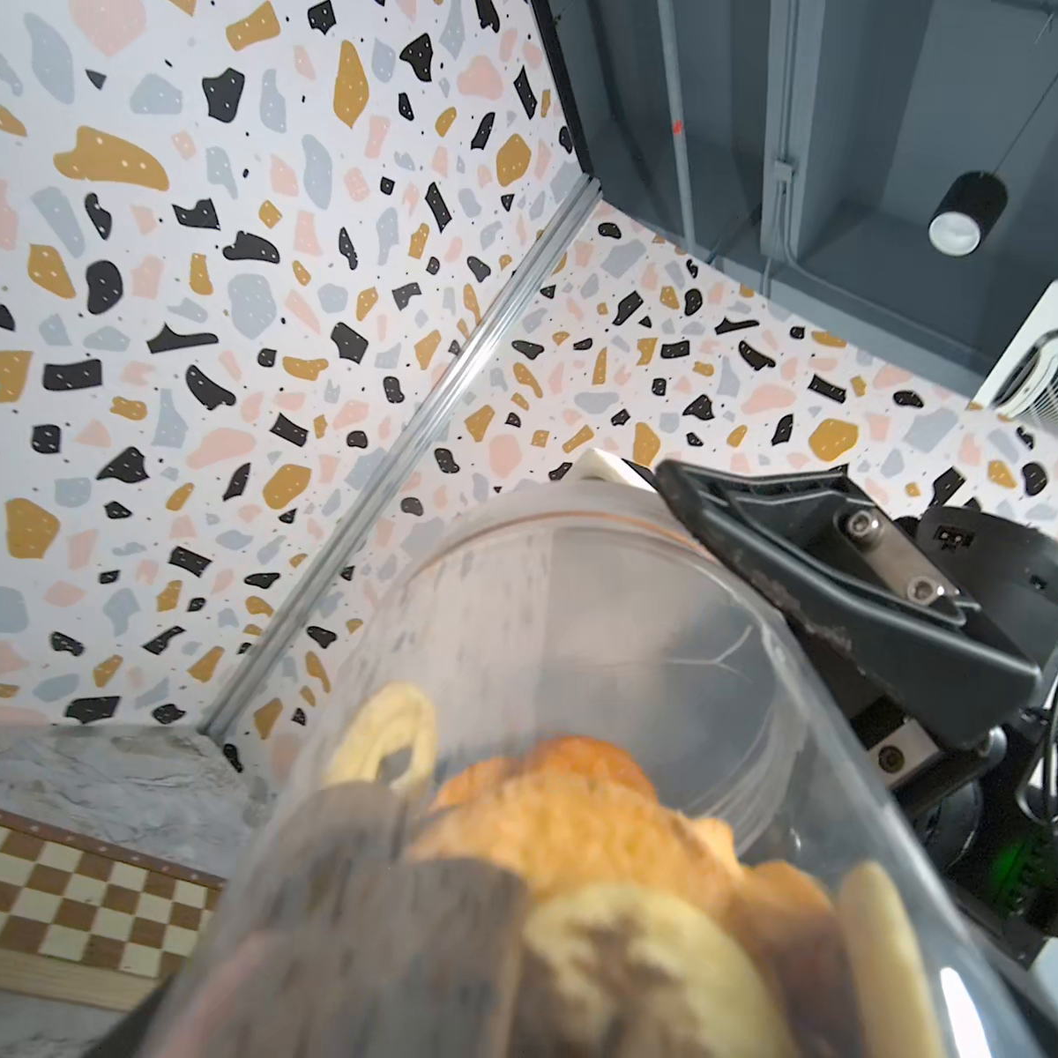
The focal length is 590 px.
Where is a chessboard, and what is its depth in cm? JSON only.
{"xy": [18, 905], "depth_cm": 41.7}
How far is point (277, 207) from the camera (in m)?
0.58
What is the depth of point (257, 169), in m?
0.55
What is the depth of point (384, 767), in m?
0.08
